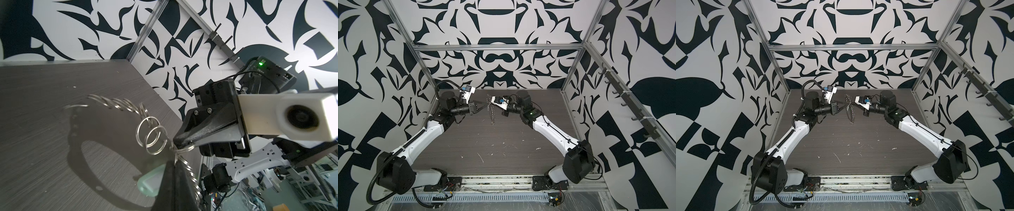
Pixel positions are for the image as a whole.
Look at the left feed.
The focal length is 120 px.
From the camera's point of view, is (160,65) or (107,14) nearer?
(107,14)

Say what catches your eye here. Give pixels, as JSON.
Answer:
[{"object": "pale mint oval tag", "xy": [149, 180]}, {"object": "thin grey band hoop", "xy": [158, 127]}]

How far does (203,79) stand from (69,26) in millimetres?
636

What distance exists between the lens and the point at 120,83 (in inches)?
23.34

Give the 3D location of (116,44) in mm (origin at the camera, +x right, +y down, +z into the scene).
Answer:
(-312, -288, 648)

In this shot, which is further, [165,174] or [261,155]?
[261,155]

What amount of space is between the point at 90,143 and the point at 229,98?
39.0cm

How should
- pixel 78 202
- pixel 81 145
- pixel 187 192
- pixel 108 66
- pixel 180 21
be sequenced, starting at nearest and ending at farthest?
pixel 187 192 → pixel 78 202 → pixel 81 145 → pixel 108 66 → pixel 180 21

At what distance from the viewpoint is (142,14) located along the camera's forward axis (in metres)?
0.64

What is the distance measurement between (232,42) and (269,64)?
20.28 inches

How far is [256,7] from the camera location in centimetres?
54.7

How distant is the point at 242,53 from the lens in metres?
0.61

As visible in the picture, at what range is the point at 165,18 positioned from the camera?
687 mm

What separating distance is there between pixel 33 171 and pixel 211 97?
0.38 metres

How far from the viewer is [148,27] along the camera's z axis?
2.341 feet

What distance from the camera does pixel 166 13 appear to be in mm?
679

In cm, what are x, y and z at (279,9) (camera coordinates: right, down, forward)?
(47.4, -37.9, 52.5)

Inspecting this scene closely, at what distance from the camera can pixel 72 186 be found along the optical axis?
27.1cm
